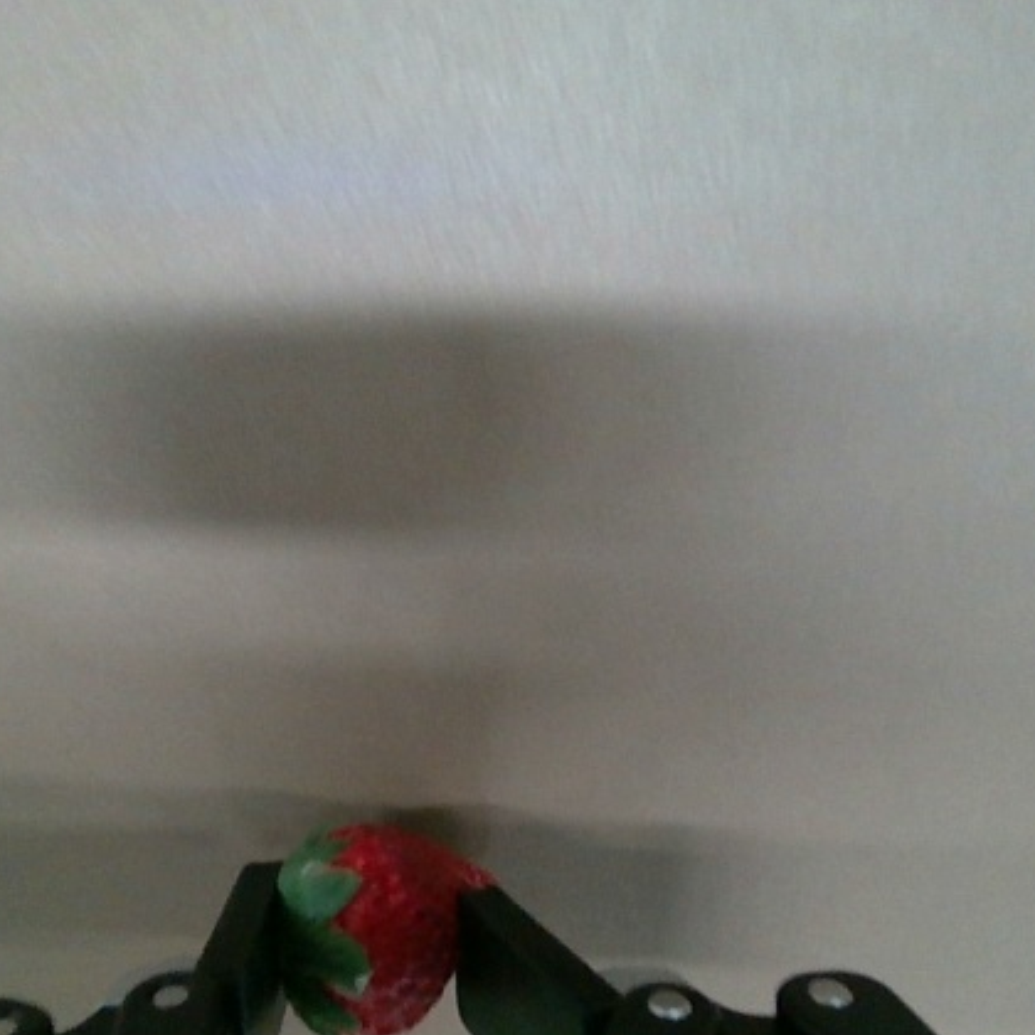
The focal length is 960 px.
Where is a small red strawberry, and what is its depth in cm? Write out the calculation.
Location: (368, 890)
Endpoints: (319, 1033), (405, 831)
Span in pixels = √((405 - 319)² + (1033 - 831)²) = 220 px
Actual span ≈ 3.0 cm
Distance = focal length · actual span / span in pixels = 960 · 3.0 / 220 = 13.1 cm
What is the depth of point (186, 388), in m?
0.137
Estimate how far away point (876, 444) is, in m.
0.134
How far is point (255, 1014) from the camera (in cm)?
12.8
